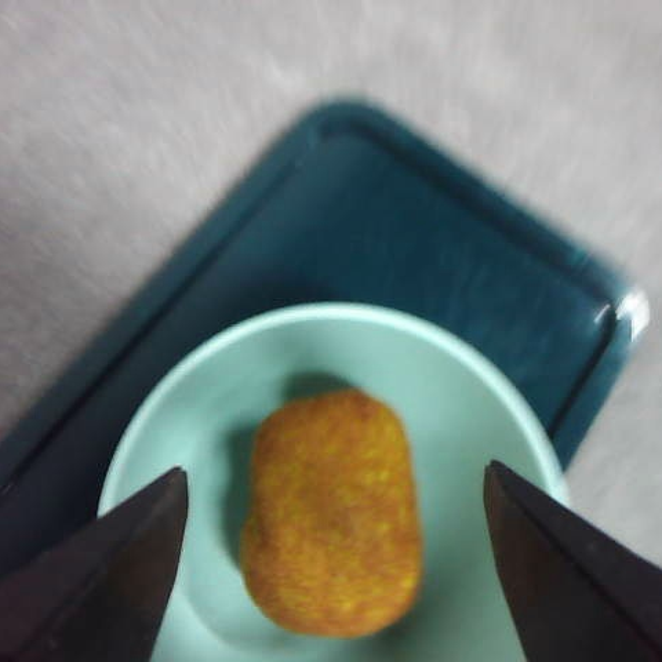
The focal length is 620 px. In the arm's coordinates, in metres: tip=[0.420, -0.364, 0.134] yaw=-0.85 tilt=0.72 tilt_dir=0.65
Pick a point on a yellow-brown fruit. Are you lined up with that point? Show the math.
Yellow-brown fruit: pixel (331, 513)
Going straight down, the gripper lands at: (330, 508)
Offset right in the image ≈ 0.000 m
Offset up in the image ≈ -0.001 m
Image right, in the arm's axes = (cos(yaw), sin(yaw)) = (cos(-0.85), sin(-0.85)) = (0.660, -0.751)
Image up, in the arm's axes = (-sin(yaw), cos(yaw)) = (0.751, 0.660)
Move = offset right × image right + offset up × image up = 0.000 × (0.660, -0.751) + (-0.001) × (0.751, 0.660) = (-0.001, -0.001) m
New position = tip + move = (0.420, -0.364) + (-0.001, -0.001) = (0.419, -0.365) m
Length of the move = √((-0.001)² + (-0.001)²) = 0.001 m
Lined up (within 0.02 m)? 0.001 < 0.02, so yes
